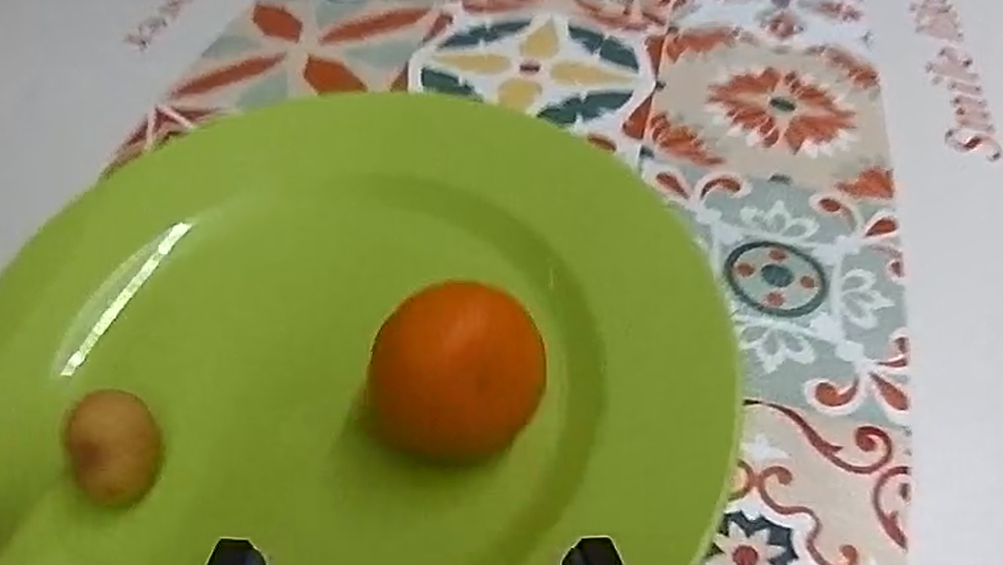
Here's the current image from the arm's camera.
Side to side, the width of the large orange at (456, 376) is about 1.6 inches.
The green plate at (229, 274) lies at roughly 9.6 inches from the camera.
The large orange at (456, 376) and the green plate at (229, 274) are 3.8 inches apart.
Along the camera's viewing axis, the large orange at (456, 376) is 7.1 inches out.
